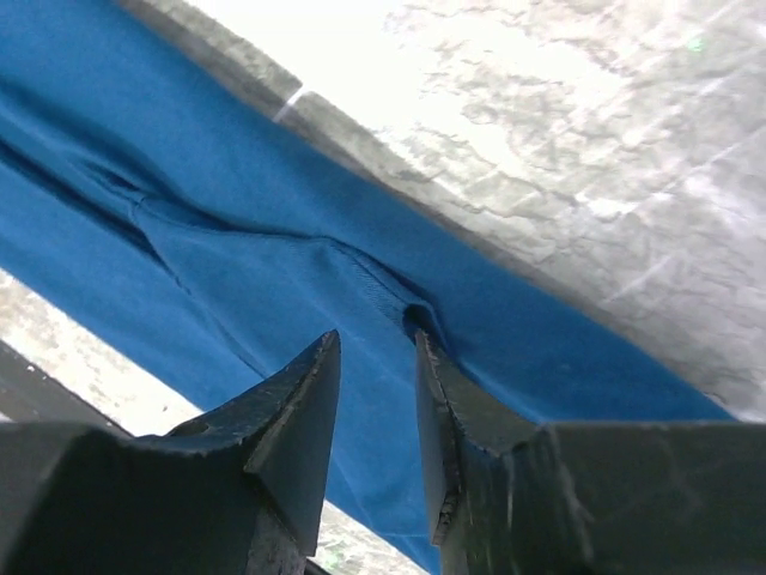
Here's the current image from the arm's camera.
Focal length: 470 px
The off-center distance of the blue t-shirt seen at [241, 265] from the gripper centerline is 57 mm to the left.
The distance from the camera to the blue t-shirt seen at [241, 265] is 191 mm.
